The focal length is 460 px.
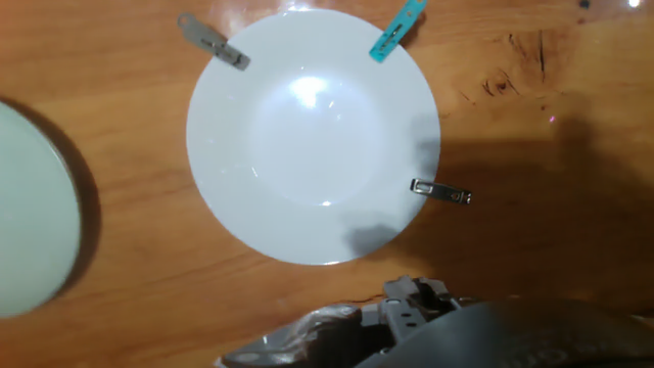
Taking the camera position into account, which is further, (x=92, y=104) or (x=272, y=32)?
(x=92, y=104)

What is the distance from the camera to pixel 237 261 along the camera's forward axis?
17.04 inches

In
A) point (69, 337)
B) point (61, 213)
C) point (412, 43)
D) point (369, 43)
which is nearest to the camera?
point (369, 43)

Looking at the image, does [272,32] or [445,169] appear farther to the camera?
[445,169]

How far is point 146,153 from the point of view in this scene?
414 mm

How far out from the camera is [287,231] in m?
0.403

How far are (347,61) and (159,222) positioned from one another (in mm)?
224

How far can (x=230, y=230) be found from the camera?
1.279ft

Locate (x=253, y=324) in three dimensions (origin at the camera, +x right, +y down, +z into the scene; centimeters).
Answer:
(-7.7, 13.2, 44.6)

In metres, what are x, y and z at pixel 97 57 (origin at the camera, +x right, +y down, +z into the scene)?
(-0.202, -0.111, 0.398)

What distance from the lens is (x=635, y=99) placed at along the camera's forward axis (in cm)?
38.9

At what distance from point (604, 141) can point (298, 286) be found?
11.73 inches

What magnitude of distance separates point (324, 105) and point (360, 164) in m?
0.059

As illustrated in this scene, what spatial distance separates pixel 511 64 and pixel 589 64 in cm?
6.3

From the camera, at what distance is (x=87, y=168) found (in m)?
0.419

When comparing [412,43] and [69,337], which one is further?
[69,337]

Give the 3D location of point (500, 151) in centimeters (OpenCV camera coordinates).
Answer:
(14.4, -3.1, 40.2)

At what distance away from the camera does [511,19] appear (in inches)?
14.93

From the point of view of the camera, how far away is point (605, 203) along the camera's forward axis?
0.409 metres

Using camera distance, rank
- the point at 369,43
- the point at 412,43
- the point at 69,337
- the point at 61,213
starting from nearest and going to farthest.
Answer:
the point at 369,43 → the point at 412,43 → the point at 61,213 → the point at 69,337

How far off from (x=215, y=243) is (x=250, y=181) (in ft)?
0.244

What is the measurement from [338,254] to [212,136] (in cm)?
14.5

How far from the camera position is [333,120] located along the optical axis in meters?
0.396
